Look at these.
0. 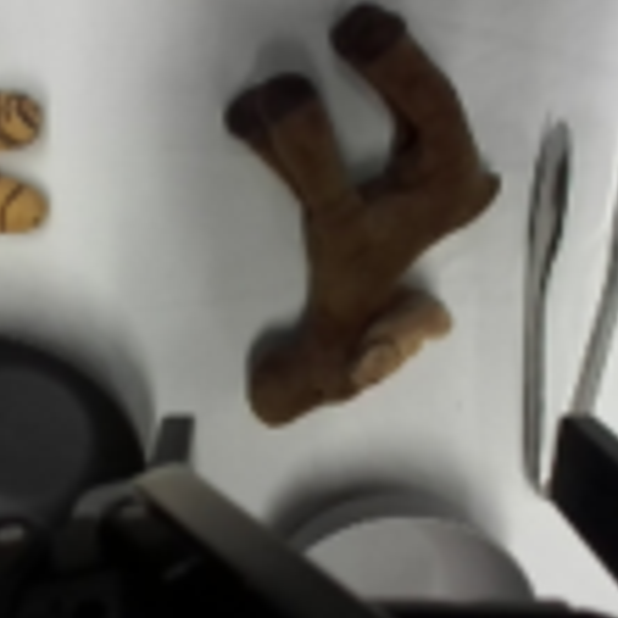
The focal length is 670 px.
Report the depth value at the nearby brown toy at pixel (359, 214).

349 mm

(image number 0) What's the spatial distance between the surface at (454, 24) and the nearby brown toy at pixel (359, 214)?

125 mm

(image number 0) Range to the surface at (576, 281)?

433 mm

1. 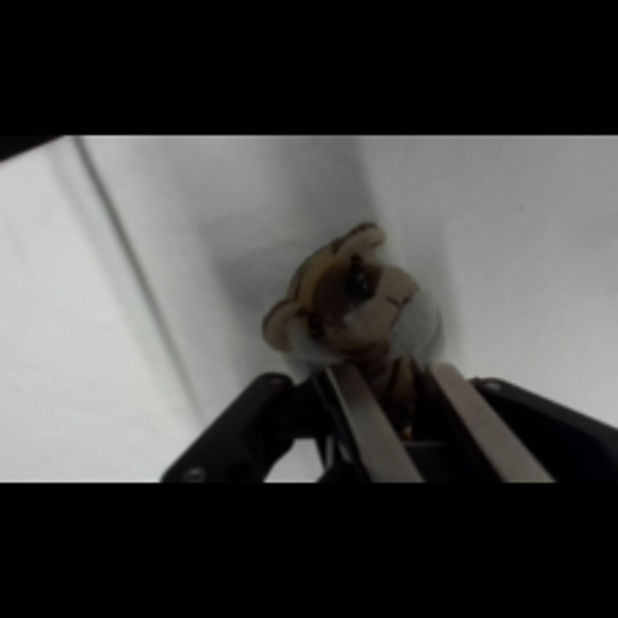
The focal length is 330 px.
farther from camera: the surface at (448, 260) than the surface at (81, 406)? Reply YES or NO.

NO

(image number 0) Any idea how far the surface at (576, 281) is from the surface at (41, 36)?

341 mm

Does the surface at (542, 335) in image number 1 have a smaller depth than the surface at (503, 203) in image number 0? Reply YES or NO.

YES

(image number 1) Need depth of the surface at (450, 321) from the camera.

190 mm

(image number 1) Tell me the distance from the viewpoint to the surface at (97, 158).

173 mm

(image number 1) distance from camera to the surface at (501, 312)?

188 mm

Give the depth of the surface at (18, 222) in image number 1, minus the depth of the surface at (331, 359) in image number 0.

-193 mm

